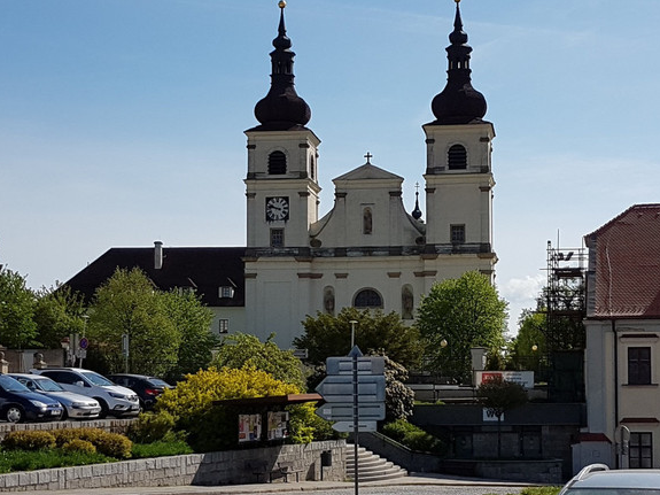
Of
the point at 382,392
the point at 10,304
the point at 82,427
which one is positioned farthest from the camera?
the point at 10,304

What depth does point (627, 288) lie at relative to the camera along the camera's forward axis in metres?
51.7

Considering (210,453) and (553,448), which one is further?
(553,448)

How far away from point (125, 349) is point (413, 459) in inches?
645

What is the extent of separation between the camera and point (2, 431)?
30.3 meters

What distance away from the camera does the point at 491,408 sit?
56.4 m

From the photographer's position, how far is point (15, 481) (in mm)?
26474

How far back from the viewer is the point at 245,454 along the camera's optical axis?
3576cm

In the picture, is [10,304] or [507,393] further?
[10,304]

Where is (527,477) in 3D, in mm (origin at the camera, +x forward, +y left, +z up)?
(52159, -8206, -9542)

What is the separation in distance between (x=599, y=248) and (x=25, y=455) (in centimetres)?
3156

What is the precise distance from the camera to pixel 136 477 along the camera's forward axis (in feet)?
100

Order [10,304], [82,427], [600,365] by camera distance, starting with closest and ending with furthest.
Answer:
[82,427] → [600,365] → [10,304]

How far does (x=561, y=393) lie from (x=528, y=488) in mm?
26401

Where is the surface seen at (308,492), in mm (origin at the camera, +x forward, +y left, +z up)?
(30997, 535, -6024)

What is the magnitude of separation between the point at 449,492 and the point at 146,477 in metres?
8.71

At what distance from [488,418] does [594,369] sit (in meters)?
7.86

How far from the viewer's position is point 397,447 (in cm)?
5297

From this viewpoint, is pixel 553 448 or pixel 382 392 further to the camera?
pixel 553 448

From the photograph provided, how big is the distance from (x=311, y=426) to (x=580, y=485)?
1307 inches

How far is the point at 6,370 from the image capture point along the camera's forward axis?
5501 cm

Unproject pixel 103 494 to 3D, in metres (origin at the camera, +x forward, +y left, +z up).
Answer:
(25.86, 4.63, -5.06)

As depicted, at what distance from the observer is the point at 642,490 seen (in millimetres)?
9579
